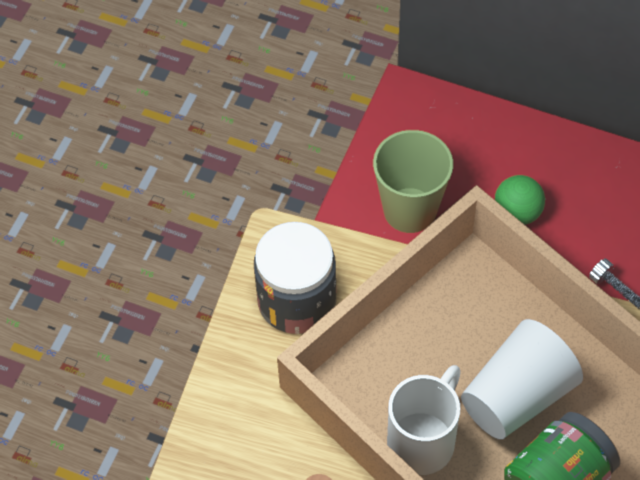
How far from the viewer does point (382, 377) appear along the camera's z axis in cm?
168.0

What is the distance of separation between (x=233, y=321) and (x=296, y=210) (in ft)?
3.847

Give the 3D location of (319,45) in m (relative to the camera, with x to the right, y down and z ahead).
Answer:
(-0.001, -0.383, 3.072)

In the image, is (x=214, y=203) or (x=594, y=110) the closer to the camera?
(x=594, y=110)

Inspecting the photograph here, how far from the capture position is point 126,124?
2.986 metres

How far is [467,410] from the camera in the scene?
5.357ft

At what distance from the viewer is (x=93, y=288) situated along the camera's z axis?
2809mm

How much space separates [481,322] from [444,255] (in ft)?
0.296

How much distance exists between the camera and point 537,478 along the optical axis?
153.3 centimetres

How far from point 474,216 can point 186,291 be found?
115.0 cm

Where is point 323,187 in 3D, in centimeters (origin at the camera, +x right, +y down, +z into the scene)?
(0.7, -9.8, 290.7)

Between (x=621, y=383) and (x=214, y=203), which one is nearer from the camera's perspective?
(x=621, y=383)

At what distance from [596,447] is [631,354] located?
14.8cm

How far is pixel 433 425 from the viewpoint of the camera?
5.404ft

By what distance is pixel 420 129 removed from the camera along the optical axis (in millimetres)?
1844

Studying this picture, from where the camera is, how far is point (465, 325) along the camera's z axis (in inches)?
67.32

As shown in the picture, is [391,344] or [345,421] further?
[391,344]
